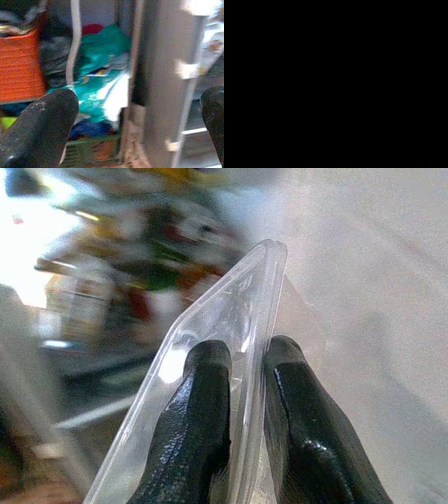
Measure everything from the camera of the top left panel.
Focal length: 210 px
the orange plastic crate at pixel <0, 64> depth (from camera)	57.0 cm
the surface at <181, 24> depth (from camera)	46.4 cm
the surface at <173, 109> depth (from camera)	57.2 cm
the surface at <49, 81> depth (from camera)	64.9 cm
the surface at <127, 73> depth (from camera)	70.3 cm
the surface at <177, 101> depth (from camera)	54.2 cm
